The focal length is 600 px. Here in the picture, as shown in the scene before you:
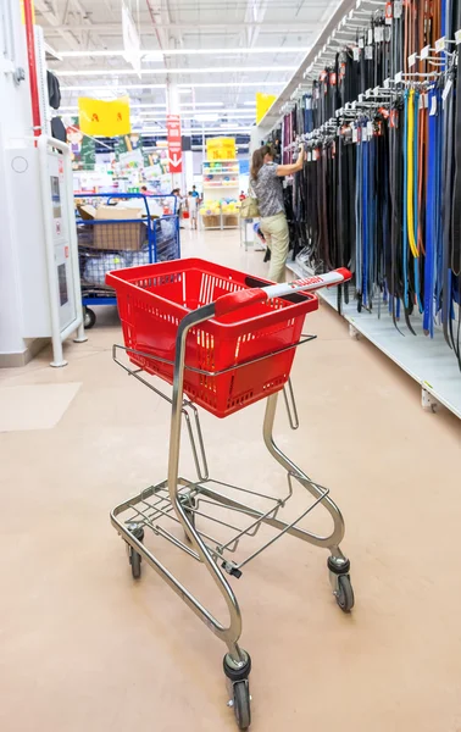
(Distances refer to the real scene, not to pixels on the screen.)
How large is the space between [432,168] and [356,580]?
2.34m

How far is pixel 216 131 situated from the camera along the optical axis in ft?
97.3

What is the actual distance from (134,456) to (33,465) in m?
0.48

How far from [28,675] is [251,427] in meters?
1.86

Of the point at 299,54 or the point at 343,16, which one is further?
the point at 299,54

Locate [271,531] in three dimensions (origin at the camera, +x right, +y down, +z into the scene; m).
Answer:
(0.16, 0.63, 2.28)

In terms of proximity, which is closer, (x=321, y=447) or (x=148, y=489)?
(x=148, y=489)

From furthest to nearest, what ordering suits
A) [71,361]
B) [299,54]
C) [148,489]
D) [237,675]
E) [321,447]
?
[299,54], [71,361], [321,447], [148,489], [237,675]

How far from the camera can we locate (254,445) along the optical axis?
303 cm

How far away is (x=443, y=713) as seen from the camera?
1.46 metres

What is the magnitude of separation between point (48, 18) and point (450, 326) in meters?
13.1

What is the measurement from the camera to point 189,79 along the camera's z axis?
21.0 metres

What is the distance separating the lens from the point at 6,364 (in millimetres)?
4516

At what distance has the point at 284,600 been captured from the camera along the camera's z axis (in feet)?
6.17

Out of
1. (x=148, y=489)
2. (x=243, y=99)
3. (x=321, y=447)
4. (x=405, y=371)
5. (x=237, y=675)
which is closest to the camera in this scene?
(x=237, y=675)

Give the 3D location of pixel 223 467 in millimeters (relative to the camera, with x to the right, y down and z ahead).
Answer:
(-31, 474, 2775)

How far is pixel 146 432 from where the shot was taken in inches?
126

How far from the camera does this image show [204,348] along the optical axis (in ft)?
5.15

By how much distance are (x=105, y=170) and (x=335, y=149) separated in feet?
44.9

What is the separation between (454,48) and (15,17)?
3170 millimetres

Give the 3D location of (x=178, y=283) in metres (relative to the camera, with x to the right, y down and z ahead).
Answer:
(-0.19, -0.31, 2.23)

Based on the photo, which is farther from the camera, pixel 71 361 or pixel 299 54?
pixel 299 54

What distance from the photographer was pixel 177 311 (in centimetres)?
160
